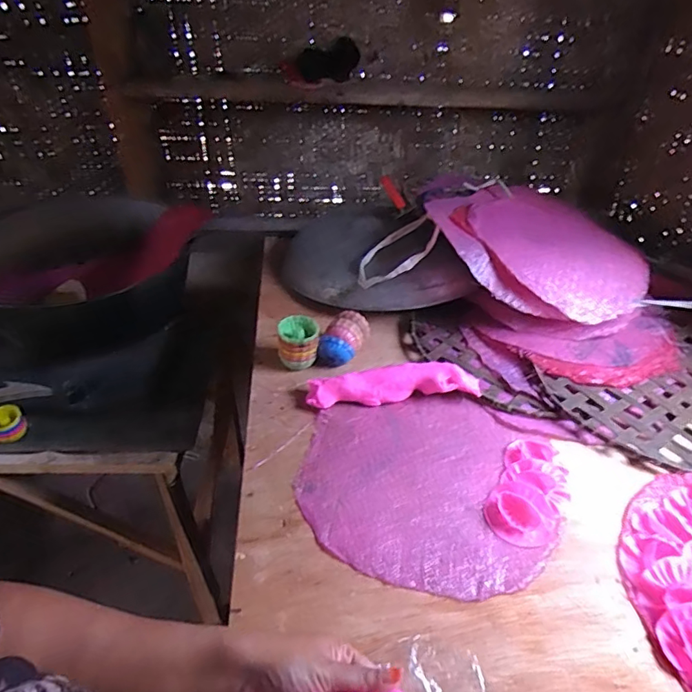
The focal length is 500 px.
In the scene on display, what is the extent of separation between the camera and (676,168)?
1.147 metres

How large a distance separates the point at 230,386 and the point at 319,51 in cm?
94.0

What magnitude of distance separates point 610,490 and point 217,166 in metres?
1.277

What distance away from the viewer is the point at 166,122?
4.443 ft

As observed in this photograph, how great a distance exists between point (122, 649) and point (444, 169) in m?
1.375

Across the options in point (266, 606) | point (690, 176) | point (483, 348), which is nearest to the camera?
point (266, 606)

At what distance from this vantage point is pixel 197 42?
4.385 ft

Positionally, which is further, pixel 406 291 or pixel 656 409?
pixel 406 291

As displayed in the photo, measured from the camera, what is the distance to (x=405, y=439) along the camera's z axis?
690mm

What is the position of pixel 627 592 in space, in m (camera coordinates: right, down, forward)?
(0.296, 0.259, 0.537)

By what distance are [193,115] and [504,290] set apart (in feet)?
3.302

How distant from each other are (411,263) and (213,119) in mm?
845

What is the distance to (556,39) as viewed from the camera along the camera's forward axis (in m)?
1.268

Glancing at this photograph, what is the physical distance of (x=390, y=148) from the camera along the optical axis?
1.424m

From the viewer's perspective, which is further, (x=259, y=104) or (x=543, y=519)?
(x=259, y=104)

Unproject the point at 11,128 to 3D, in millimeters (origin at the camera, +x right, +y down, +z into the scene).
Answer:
(-872, -568, 1305)

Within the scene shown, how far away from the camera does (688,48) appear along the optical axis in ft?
3.644

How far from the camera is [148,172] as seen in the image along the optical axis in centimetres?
144.9

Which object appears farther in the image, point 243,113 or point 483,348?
point 243,113

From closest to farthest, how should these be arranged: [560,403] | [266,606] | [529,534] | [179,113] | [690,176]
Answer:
1. [266,606]
2. [529,534]
3. [560,403]
4. [690,176]
5. [179,113]

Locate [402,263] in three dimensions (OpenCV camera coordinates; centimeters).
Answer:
(9.4, -13.7, 83.7)

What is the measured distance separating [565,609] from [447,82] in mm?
1259

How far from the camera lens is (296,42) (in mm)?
1254
